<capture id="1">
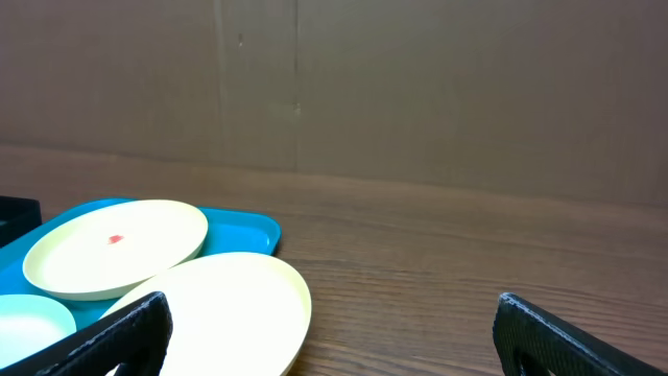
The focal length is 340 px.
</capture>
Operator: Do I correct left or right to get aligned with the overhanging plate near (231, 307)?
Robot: left
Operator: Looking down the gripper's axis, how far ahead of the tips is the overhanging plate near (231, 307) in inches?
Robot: 7.0
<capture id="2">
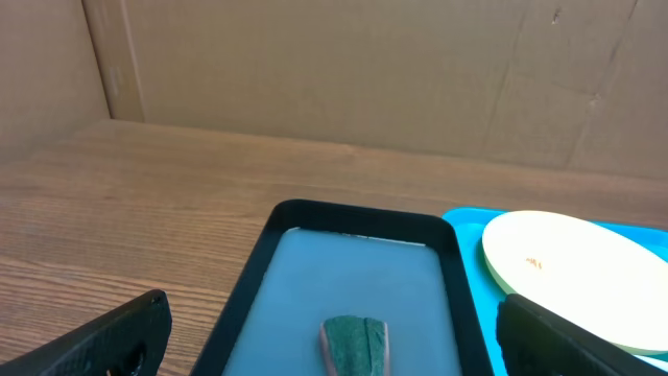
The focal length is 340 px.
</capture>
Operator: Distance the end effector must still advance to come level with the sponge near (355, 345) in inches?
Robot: 3.7
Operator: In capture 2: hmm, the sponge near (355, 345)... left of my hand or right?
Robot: right
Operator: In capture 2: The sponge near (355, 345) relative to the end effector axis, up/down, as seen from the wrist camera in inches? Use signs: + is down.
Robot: +5.1
